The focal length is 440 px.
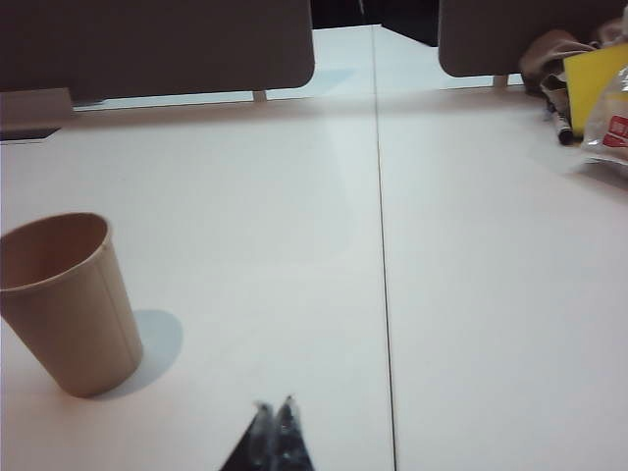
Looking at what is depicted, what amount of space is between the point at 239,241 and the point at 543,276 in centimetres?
25.2

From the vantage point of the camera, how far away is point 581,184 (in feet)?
1.462

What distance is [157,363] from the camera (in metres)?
0.291

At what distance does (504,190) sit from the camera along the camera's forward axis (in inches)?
17.57

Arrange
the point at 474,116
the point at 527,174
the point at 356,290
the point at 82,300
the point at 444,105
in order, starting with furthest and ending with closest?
the point at 444,105 > the point at 474,116 > the point at 527,174 > the point at 356,290 > the point at 82,300

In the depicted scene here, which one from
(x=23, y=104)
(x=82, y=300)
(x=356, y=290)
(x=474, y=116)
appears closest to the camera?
(x=82, y=300)

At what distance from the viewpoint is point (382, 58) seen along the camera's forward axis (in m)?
0.998

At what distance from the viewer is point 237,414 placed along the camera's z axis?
9.98 inches

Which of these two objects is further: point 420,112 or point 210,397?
point 420,112

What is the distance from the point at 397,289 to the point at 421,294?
0.057 ft

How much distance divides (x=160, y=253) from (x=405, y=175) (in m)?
0.269

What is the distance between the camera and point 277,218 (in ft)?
1.435

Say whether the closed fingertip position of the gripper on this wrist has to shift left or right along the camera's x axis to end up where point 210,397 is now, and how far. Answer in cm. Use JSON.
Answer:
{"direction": "left", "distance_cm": 5.6}

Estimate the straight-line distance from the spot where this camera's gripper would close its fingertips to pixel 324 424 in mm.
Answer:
163

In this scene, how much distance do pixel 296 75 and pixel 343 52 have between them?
38.2cm

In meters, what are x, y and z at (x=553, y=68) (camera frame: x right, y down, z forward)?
(0.328, -0.232, 0.627)

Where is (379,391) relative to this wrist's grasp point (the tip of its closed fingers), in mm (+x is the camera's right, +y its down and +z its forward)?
(43, 54, 163)

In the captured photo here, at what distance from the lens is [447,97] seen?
719 millimetres

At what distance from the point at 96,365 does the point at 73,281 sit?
0.206 ft

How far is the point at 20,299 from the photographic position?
0.221 metres

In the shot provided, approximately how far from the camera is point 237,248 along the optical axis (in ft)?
1.308

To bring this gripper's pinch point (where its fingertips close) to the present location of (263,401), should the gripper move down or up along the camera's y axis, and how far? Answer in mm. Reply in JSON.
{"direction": "down", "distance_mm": 60}

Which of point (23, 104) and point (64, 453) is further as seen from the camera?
point (23, 104)

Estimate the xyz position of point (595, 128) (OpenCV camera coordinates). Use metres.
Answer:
(0.280, -0.108, 0.456)

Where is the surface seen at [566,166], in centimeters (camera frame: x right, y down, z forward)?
(26.6, -7.3, 48.2)

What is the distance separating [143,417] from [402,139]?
0.450 meters

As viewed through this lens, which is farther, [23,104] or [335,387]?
[23,104]
